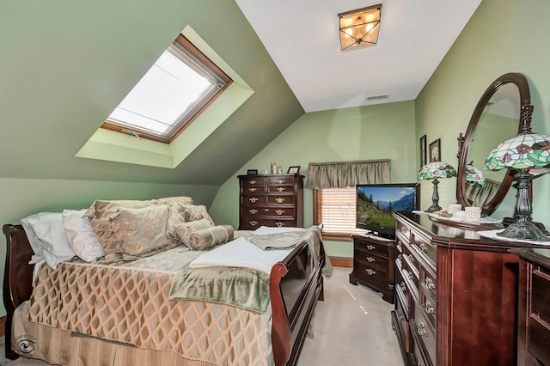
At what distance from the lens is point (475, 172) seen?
5.79ft

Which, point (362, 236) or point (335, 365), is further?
point (362, 236)

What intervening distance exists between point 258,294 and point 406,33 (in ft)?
8.30

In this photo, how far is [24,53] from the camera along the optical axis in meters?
1.30

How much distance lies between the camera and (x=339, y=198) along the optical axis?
163 inches

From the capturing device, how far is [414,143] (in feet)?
12.2

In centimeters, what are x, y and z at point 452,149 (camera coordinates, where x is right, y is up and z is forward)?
(183, 35, 232)

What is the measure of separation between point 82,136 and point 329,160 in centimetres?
344

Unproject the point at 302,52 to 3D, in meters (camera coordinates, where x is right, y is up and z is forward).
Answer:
(0.29, 1.36, 2.36)

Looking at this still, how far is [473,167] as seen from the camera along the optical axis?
1802 mm

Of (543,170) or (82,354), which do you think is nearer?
(543,170)

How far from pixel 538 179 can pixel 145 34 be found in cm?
262

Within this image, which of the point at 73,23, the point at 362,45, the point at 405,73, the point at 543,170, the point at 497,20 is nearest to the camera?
the point at 543,170

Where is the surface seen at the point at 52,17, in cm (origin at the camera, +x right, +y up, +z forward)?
(-121, 90, 123)

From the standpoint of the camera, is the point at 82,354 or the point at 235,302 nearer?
the point at 235,302

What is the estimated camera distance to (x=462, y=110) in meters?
2.10

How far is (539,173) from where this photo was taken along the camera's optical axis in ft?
3.73

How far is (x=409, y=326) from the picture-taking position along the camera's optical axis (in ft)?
5.35

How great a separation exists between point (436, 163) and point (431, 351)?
1435 mm

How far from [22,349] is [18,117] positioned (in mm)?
1750

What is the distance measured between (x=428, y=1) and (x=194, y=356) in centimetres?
300

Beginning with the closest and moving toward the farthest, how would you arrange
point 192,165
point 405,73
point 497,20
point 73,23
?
point 73,23
point 497,20
point 405,73
point 192,165

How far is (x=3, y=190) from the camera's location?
6.05 ft
